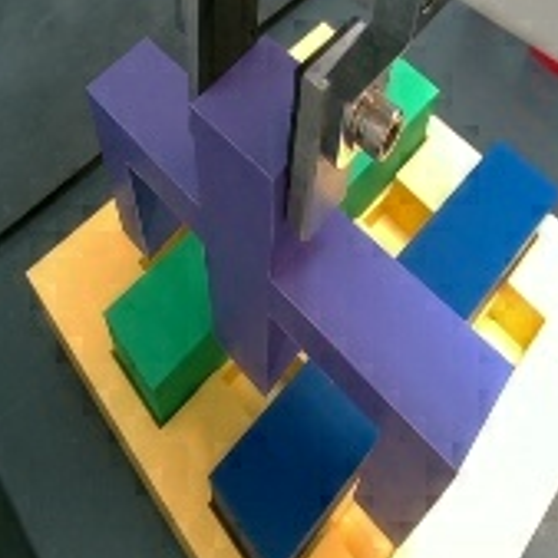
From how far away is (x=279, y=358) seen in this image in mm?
202

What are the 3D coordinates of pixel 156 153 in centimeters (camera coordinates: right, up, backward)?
(-4.2, 3.2, -17.2)

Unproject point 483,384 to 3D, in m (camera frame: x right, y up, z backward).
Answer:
(0.054, -0.021, -0.143)

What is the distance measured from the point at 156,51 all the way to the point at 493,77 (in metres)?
0.32

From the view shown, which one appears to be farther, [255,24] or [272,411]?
[272,411]

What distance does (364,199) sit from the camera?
0.29m

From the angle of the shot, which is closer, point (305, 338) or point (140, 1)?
point (305, 338)

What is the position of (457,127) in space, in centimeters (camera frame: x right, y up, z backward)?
(13.3, 8.6, -39.8)

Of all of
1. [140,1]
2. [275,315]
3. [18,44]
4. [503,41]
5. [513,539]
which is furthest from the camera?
[503,41]

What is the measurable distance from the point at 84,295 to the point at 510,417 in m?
0.21

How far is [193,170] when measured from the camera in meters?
0.17

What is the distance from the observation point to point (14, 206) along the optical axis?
328mm

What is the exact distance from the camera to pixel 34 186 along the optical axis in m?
0.33

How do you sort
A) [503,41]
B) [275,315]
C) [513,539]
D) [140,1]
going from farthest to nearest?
[503,41]
[140,1]
[513,539]
[275,315]

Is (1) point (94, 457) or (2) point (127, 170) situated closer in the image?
(2) point (127, 170)

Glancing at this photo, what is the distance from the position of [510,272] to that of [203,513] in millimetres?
180

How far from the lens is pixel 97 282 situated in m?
0.26

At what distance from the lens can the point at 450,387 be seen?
14.1 cm

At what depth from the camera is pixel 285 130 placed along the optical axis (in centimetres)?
13.3

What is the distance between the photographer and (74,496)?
268mm

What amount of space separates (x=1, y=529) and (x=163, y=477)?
0.09 m

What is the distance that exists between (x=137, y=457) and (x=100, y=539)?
0.198ft

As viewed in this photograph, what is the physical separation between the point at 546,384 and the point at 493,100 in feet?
0.71
